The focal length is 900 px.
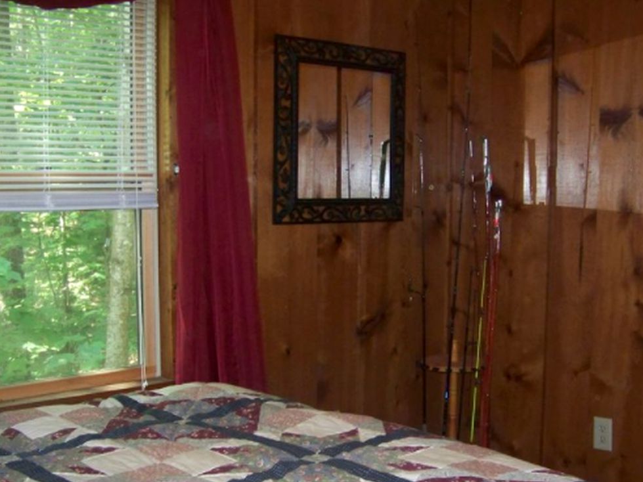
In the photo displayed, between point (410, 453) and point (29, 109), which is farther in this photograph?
point (29, 109)

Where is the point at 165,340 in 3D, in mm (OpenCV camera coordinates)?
(-501, 320, 2893)

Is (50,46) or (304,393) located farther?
(304,393)

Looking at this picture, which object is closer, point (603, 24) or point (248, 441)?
point (248, 441)

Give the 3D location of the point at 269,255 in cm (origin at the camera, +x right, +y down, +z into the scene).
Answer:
(-18, 5, 309)

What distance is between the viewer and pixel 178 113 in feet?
8.91

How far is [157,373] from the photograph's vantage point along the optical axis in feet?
9.52

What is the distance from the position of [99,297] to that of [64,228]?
0.83ft

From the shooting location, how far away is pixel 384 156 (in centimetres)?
343

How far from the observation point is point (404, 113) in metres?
3.49

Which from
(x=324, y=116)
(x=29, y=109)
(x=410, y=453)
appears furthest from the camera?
(x=324, y=116)

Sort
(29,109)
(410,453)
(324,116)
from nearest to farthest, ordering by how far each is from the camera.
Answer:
(410,453)
(29,109)
(324,116)

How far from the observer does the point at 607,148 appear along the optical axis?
3226mm

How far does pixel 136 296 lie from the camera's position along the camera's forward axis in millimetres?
2886

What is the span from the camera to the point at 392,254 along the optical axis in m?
3.48

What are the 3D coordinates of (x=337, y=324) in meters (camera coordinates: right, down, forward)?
(0.06, 0.31, 3.31)

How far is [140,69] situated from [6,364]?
97 centimetres

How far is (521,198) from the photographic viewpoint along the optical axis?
136 inches

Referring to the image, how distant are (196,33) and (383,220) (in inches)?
42.7

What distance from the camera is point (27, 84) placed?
2556mm

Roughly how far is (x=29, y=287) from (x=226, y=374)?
2.12 feet

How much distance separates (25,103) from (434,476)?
160 cm

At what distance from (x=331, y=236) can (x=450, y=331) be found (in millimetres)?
606
